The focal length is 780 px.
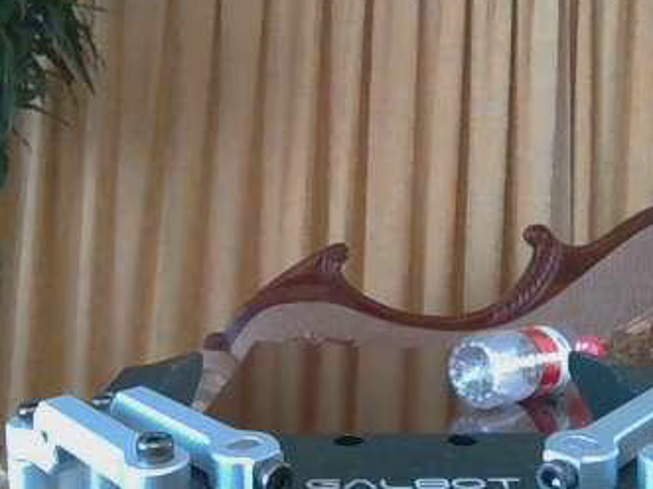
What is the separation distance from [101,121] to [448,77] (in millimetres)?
1194

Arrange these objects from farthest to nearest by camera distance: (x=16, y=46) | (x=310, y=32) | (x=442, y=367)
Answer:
(x=310, y=32) → (x=16, y=46) → (x=442, y=367)

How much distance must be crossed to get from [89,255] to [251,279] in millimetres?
545

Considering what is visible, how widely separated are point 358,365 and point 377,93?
6.331 ft

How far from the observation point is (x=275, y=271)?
8.658 ft

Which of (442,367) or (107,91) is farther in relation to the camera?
(107,91)

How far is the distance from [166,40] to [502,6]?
45.54 inches

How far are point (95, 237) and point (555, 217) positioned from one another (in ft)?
5.08

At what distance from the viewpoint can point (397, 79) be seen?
2.62 m

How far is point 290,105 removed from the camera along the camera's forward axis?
103.71 inches

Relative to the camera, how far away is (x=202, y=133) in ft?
8.66

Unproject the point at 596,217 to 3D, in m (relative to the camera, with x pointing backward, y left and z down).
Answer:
(-2.659, -0.939, -0.094)

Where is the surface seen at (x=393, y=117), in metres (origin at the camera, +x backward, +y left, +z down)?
(-2.623, -0.230, -0.437)

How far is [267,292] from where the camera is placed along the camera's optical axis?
2118 millimetres

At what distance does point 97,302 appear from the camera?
2.63 m

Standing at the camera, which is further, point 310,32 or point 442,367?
point 310,32

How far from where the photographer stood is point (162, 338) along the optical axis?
267.8cm

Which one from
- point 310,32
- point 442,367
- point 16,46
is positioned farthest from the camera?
point 310,32

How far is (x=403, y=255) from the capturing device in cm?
262.4

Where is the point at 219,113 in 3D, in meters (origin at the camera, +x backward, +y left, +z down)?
(-2.638, 0.363, -0.451)

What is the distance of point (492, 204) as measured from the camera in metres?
2.60

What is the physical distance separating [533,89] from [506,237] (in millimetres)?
512

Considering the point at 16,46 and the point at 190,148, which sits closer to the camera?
the point at 16,46
